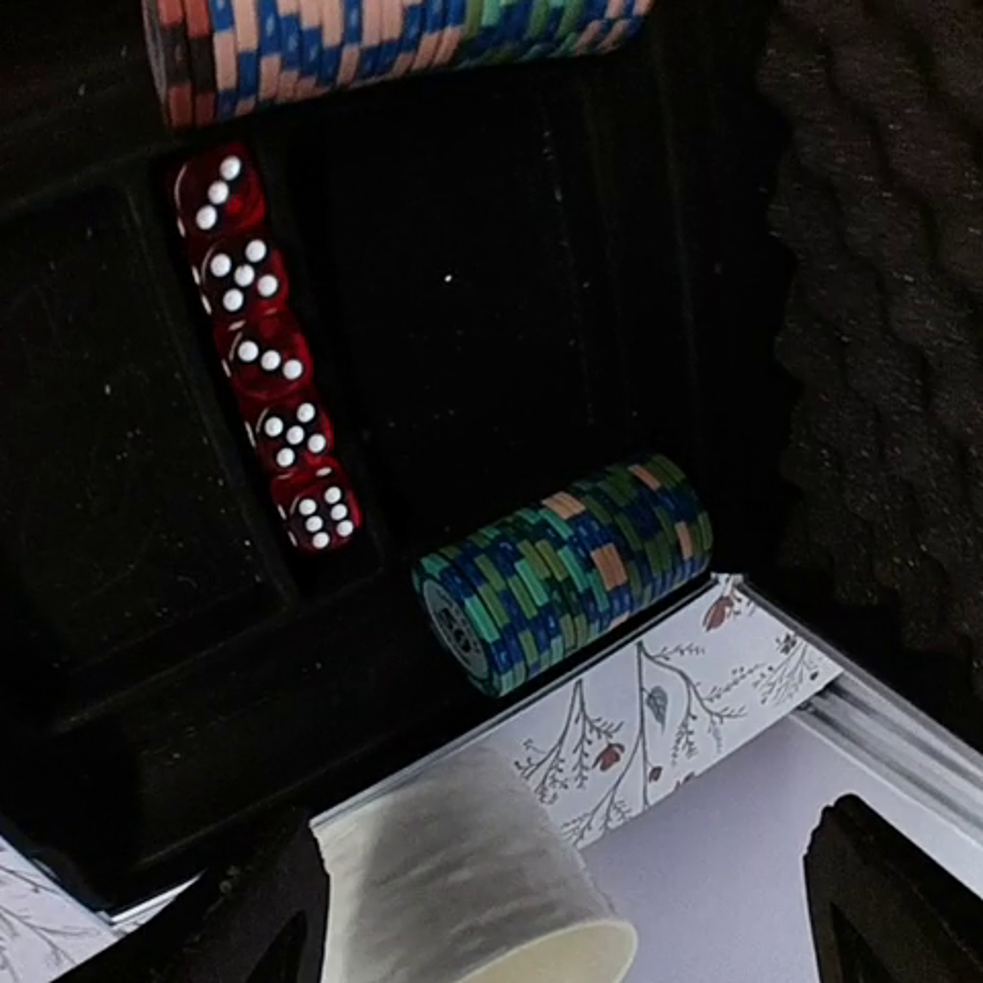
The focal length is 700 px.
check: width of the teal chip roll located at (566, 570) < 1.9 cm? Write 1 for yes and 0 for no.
0

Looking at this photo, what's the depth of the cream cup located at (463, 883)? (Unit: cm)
14.2 cm

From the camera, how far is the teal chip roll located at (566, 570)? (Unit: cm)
15.9 cm

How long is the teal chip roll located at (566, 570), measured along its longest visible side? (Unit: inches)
2.9 in

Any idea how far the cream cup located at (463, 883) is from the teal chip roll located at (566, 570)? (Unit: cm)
7.8 cm

